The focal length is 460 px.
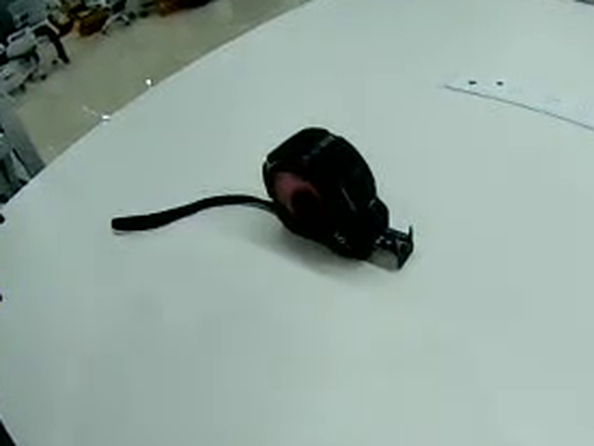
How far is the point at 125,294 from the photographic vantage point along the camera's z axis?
36.9 centimetres

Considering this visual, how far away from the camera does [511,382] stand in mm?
242

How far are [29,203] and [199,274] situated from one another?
344mm

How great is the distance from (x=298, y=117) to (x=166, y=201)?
7.06 inches

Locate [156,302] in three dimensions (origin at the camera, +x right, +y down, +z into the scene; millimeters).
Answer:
(-115, 61, 353)

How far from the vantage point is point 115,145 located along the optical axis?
0.59 m

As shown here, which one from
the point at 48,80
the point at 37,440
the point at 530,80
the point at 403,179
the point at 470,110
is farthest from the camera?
the point at 48,80

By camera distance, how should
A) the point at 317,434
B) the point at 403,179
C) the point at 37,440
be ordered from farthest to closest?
the point at 403,179 > the point at 37,440 > the point at 317,434

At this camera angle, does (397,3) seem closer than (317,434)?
No

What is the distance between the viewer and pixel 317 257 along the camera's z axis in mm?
352

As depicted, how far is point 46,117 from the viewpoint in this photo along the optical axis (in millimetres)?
3027

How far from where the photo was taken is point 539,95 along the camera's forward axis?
482mm

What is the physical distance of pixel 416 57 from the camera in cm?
60.4

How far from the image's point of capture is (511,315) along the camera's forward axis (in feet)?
0.91

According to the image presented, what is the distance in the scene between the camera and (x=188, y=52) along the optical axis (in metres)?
3.18

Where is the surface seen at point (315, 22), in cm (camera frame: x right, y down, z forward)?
(2.6, -37.5, 79.5)

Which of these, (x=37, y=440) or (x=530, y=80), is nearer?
(x=37, y=440)

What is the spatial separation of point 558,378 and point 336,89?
0.43 meters

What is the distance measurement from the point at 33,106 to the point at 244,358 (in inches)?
154.85

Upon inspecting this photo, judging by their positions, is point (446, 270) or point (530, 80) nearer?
point (446, 270)

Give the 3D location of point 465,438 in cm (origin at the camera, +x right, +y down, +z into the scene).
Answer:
(9.5, 12.0, 22.4)

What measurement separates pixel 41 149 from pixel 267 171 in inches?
111.16

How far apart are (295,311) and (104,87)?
3.32m
